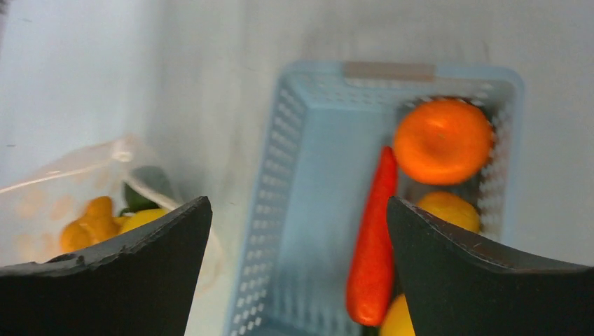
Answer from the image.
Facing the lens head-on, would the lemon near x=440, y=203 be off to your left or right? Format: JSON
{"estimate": "left"}
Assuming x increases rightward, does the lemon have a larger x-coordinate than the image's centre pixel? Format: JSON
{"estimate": "yes"}
